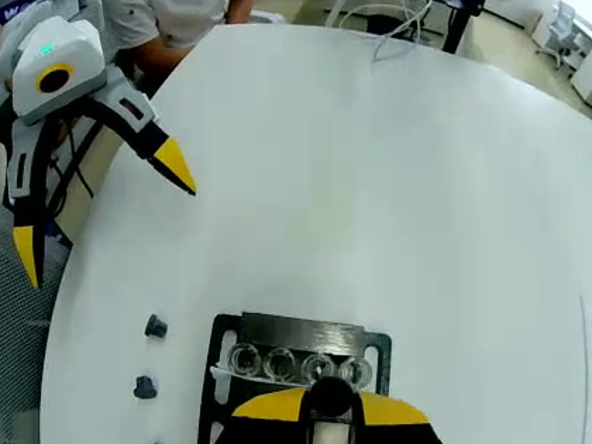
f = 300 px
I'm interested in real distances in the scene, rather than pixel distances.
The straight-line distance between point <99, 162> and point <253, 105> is 1353 millimeters.
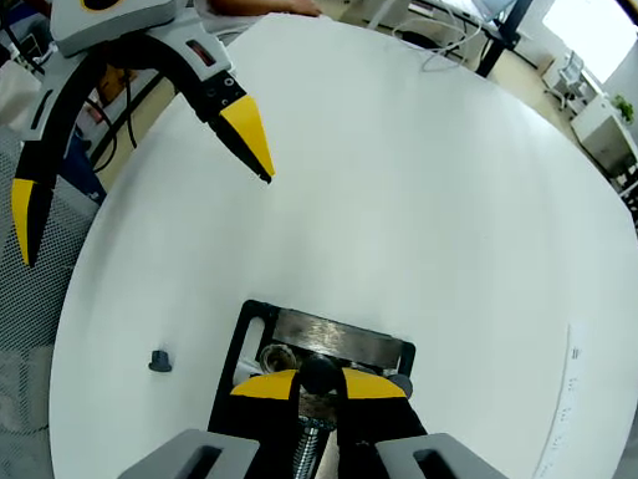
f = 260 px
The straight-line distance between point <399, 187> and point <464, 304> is 129 millimeters.
